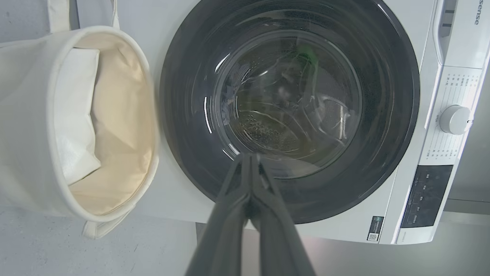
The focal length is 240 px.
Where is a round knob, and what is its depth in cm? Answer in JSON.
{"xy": [454, 119], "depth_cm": 43.6}
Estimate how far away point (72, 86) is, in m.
0.34
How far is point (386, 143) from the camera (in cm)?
43.5
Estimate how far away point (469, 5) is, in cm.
39.5
